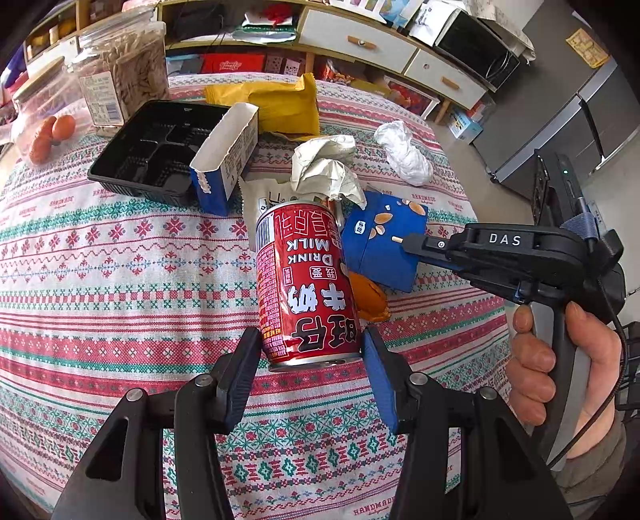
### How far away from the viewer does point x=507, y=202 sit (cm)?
114.7 cm

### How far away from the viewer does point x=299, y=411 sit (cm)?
16.8 cm

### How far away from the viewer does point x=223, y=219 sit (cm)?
20.3 cm

